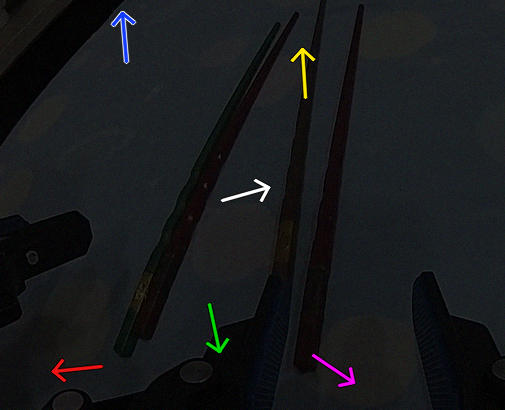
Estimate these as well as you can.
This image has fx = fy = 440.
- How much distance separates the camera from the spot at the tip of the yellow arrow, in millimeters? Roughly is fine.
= 268
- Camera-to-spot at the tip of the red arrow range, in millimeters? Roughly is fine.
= 193
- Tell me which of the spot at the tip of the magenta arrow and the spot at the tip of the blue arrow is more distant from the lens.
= spot at the tip of the blue arrow
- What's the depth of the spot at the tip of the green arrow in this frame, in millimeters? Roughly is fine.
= 92
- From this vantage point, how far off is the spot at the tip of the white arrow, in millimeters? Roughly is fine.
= 205
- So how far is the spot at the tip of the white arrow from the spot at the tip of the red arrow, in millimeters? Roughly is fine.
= 144
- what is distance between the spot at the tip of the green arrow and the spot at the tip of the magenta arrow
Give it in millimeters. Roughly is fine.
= 66
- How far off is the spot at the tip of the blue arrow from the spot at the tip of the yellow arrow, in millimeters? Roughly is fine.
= 303
